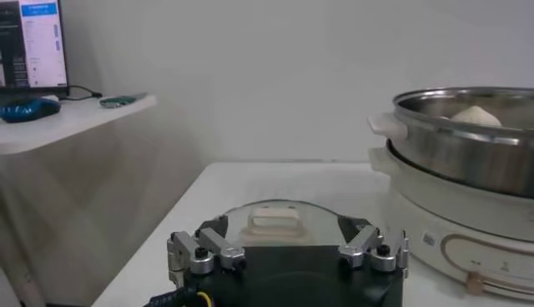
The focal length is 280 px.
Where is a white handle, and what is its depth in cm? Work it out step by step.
Location: (386, 126)
Edge pixels: (370, 125), (405, 125)
Span in the image = 405 - 370 = 35 px
True span: about 4.8 cm
Distance from the camera = focal length * true span / span in the image = 280 * 4.8 / 35 = 38.4 cm
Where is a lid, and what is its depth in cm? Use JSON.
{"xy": [277, 222], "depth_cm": 43.9}
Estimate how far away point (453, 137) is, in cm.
31.1
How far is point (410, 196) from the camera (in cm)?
39.3
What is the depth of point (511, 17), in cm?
59.3
